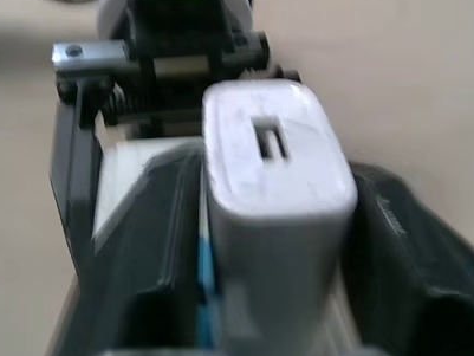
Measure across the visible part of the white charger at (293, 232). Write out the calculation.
Physical size ≈ 2.1 cm
Edges: (210, 237), (345, 230)
Apparent size = √((345 − 210)² + (237 − 230)²) = 135 px
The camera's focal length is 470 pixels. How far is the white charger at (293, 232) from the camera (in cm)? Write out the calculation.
Distance from the camera = focal length × physical size ÷ apparent size = 470 × 2.1 ÷ 135 = 7.3 cm
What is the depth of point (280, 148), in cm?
8.5
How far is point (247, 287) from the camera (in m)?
0.078
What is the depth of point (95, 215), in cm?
12.3
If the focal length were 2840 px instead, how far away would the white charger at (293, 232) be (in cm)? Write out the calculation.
Distance from the camera = focal length × physical size ÷ apparent size = 2840 × 2.1 ÷ 135 = 44.2 cm
